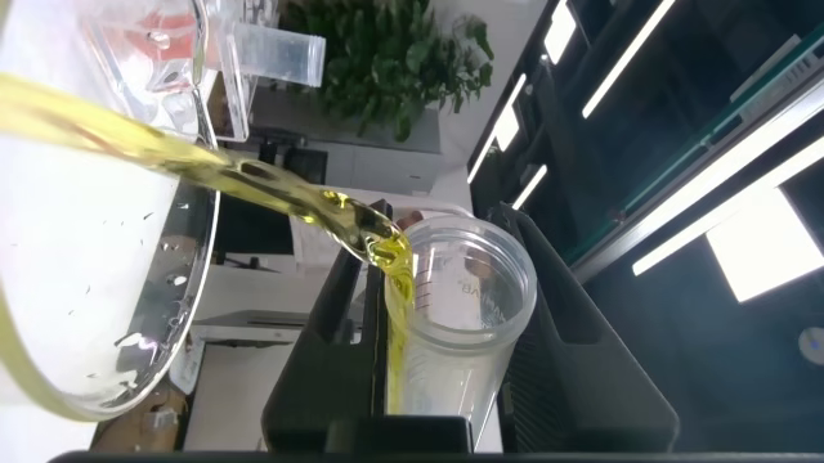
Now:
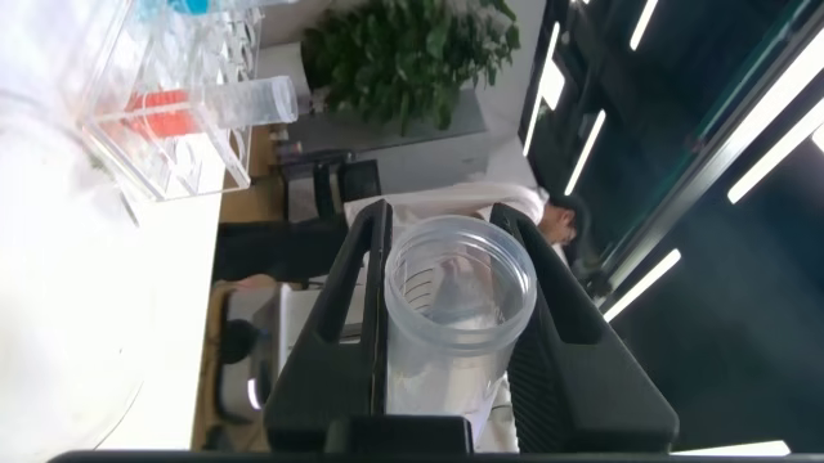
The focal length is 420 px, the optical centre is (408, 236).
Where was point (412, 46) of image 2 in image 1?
[392, 53]
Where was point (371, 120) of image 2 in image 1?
[332, 112]
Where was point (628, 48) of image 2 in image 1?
[581, 115]
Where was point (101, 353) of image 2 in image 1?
[42, 279]
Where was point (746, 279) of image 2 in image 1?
[630, 345]
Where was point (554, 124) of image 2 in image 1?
[500, 164]
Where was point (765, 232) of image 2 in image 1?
[654, 306]
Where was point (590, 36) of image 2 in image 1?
[551, 94]
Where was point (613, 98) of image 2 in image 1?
[557, 156]
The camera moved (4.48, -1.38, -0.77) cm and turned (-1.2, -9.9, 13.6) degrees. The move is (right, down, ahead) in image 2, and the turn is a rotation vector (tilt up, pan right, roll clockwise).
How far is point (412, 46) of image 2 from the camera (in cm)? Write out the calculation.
Match in image 1: (392, 53)
Lens distortion: small
Without the rotation = (392, 53) rotated by (1.2, 9.9, -13.6) degrees = (420, 43)
Shift in x = 420 − 412 = 8 px, too small to triangulate
Depth ≈ 271.8 cm
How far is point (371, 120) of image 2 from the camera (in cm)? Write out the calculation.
Match in image 1: (332, 112)
Lens distortion: small
Without the rotation = (332, 112) rotated by (1.2, 9.9, -13.6) degrees = (377, 118)
Shift in x = 377 − 371 = 6 px, too small to triangulate
Depth ≈ 312.3 cm
